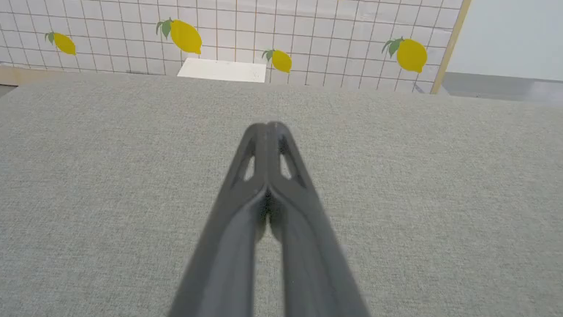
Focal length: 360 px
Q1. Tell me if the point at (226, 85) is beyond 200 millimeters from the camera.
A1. Yes

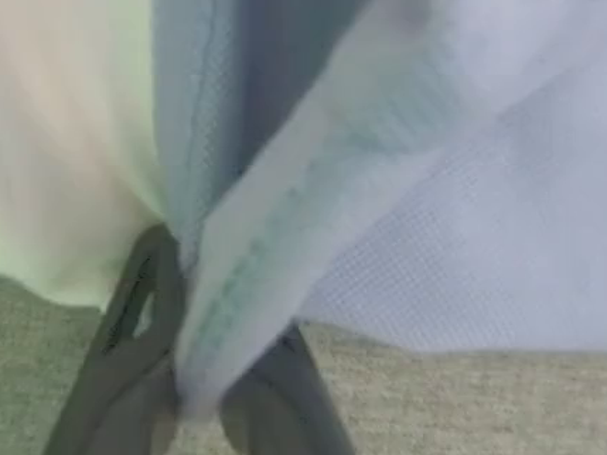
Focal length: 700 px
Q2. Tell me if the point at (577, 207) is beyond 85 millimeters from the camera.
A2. Yes

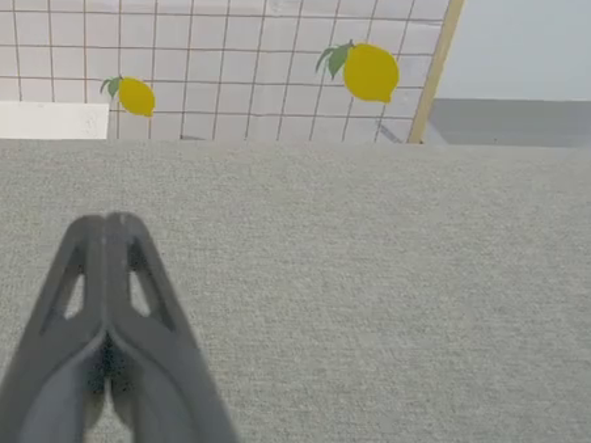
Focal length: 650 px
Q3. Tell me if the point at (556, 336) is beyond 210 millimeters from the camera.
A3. Yes

